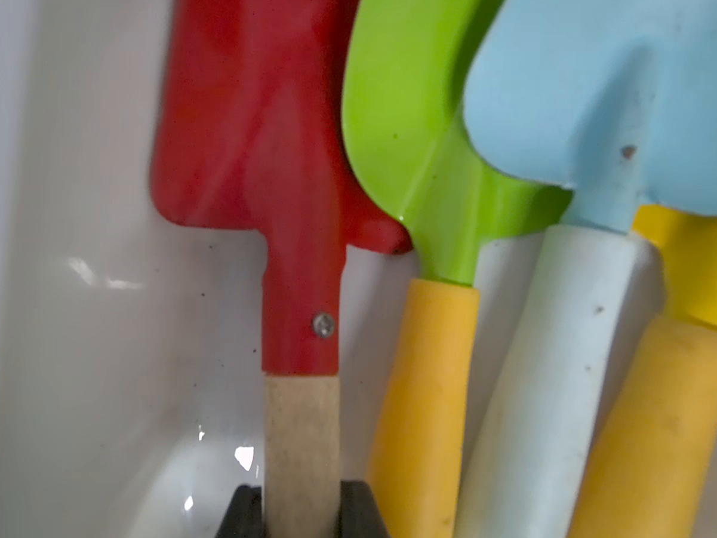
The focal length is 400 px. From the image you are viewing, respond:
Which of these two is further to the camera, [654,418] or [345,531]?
[654,418]

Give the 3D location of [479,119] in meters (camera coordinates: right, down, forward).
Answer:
(0.025, -0.031, 0.094)

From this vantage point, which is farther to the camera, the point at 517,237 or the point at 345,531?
the point at 517,237

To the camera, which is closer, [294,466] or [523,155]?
[294,466]

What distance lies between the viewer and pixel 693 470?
4.13 inches

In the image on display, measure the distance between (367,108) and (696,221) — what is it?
80 mm

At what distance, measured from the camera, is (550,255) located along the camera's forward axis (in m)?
0.101

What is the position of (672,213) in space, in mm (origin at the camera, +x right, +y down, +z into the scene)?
(73, -12, 108)

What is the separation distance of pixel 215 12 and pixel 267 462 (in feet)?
0.293

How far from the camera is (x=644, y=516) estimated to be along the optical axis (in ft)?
0.341

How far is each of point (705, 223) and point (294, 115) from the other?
0.097 meters

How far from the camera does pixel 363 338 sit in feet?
0.379

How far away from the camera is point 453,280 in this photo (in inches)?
3.98

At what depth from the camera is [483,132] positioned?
95 millimetres

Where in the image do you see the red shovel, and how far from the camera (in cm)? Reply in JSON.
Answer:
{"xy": [251, 93], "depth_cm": 8.6}

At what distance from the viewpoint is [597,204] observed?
0.316 feet

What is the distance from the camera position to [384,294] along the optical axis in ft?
0.372

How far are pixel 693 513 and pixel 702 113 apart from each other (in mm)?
86

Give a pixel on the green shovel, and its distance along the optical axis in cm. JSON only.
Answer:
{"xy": [412, 93], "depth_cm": 9.3}

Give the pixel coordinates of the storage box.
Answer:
[65,308]
